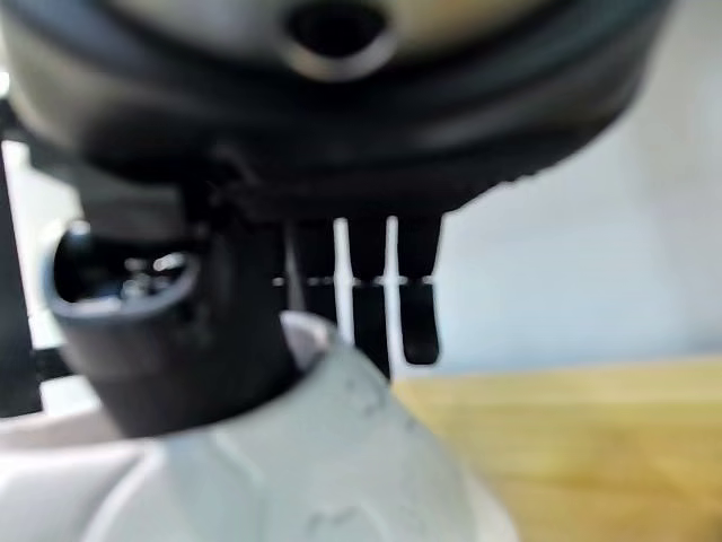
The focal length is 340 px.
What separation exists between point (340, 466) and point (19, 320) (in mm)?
254

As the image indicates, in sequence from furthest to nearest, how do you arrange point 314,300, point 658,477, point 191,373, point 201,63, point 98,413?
point 658,477 → point 314,300 → point 98,413 → point 191,373 → point 201,63

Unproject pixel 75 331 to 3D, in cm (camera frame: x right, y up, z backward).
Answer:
(-4.6, -0.8, -5.5)

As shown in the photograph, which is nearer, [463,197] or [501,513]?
[463,197]

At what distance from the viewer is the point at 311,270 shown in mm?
129

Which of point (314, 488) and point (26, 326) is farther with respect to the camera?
point (26, 326)

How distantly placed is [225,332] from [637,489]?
24.9cm

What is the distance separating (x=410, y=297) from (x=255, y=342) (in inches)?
2.94

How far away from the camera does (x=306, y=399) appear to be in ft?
0.235

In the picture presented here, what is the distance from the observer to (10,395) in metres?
0.201

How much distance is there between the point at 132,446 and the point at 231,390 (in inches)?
0.71

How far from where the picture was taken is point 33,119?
0.047 metres

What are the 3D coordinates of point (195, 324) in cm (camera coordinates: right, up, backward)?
(-2.9, -0.8, -6.0)

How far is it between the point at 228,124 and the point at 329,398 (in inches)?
2.19

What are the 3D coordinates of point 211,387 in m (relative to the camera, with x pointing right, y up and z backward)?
(-0.029, -0.020, -0.066)

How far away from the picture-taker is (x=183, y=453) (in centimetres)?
5.8

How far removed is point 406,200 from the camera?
0.068m

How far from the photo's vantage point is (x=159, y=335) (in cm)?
5.7

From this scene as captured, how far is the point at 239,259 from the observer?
0.067 metres

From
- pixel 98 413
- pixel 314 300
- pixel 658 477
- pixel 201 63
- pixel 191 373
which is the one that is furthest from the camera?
pixel 658 477

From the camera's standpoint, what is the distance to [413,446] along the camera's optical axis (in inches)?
3.17

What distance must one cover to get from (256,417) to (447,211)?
5.8cm
